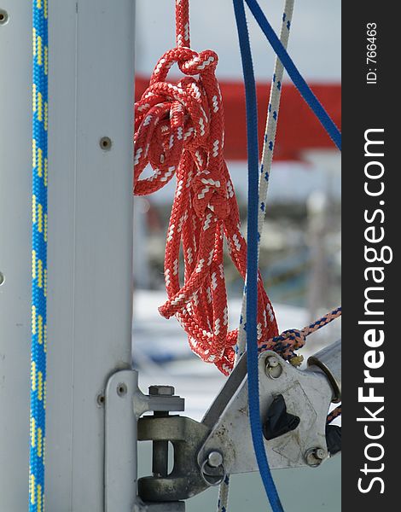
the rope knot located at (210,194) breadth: 0.04 m.
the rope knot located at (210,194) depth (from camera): 1.78 m.
